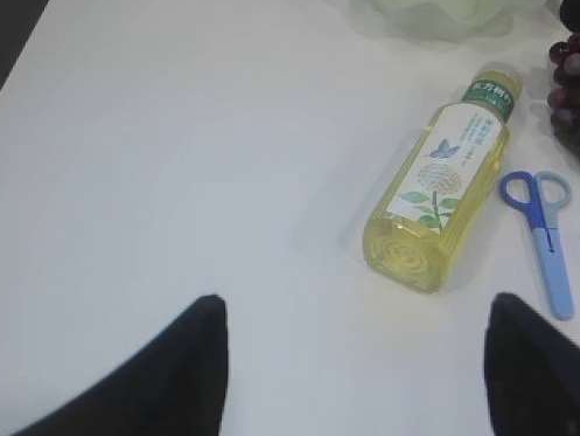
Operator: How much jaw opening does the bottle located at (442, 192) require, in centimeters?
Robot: About 6.1 cm.
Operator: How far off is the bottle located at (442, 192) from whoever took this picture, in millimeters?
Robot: About 368 mm.
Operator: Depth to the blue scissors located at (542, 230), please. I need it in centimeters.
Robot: About 42.0 cm.
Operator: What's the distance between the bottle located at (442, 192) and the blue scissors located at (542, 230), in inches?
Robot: About 3.9 in.
